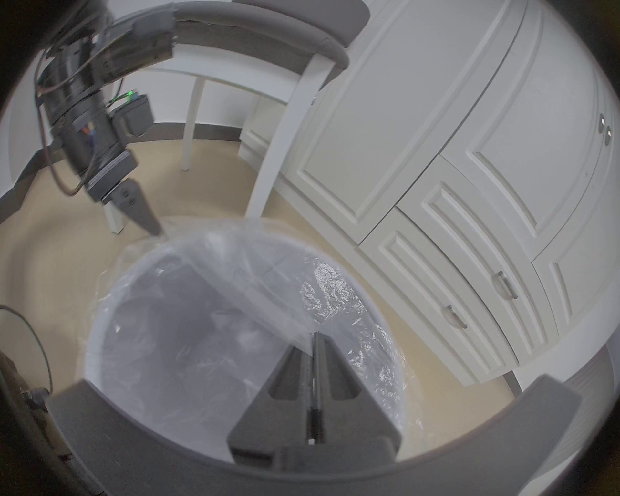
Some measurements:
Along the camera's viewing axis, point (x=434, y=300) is 0.441 m out.
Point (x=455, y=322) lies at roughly 0.409 m from the camera.
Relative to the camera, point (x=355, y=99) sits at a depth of 0.390 m.
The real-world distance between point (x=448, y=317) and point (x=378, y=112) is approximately 0.660 m.
